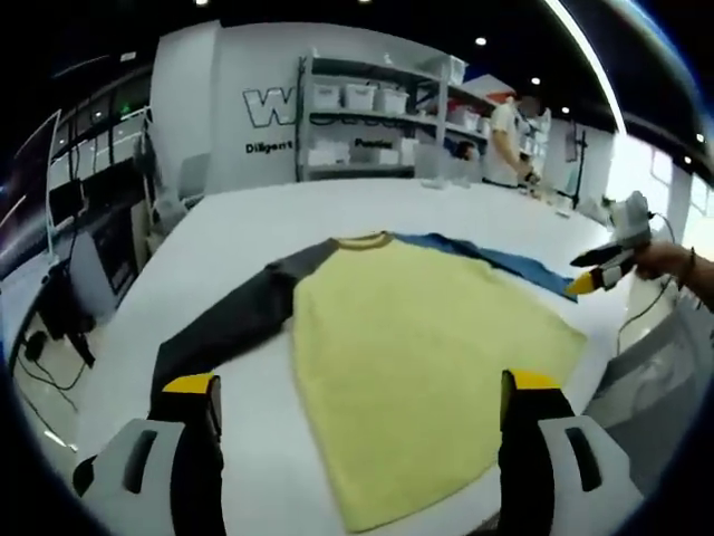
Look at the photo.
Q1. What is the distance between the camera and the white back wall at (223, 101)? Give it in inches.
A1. 67.9

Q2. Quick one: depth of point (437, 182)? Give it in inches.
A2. 41.0

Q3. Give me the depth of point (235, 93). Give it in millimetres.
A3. 1748

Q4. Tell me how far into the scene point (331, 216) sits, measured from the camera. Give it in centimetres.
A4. 60.9

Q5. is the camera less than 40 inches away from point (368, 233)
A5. yep

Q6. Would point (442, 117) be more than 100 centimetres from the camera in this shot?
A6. yep

